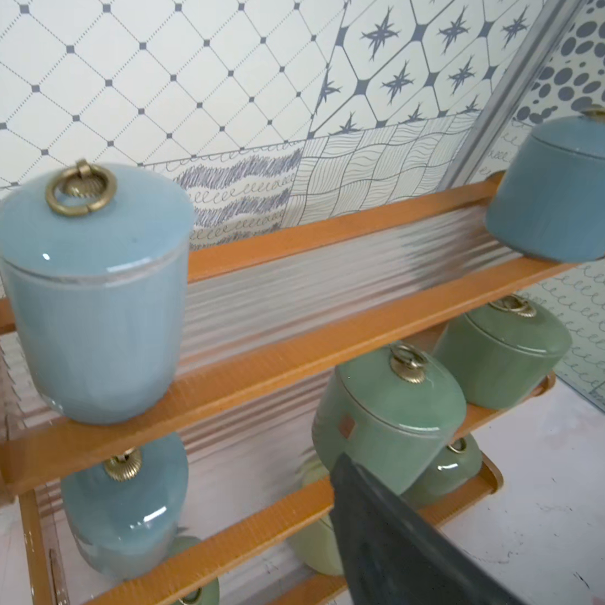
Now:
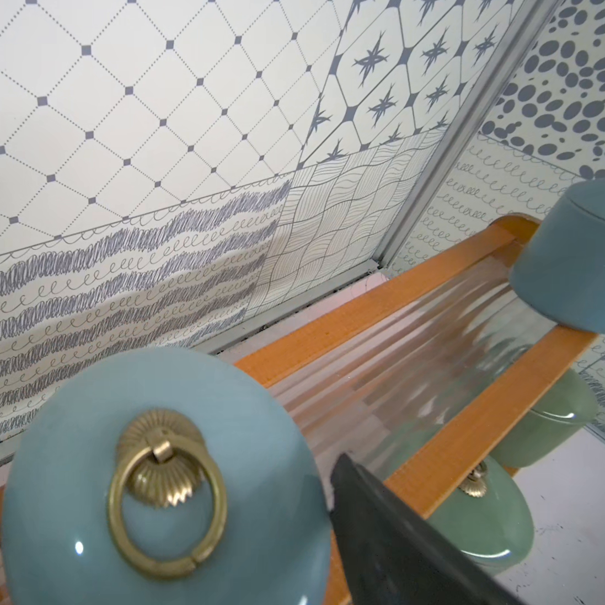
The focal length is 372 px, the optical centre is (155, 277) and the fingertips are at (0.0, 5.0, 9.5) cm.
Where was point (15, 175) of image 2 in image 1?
[47, 112]
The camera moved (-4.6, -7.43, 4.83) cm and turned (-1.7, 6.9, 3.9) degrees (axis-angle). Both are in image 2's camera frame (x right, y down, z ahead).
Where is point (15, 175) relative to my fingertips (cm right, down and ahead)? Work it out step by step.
Same point in image 1: (47, 112)
Lens distortion: small, but non-square pixels can throw off triangulation
Estimated depth: about 27.8 cm
Right of the camera: about -10.5 cm
Down from the camera: about -7.1 cm
From the fingertips = (right, down, depth) - fingertips = (-10.5, -7.1, 27.8) - (0.0, 5.0, 9.5) = (-10.5, -12.1, 18.3) cm
Is that point where the fingertips would close? no
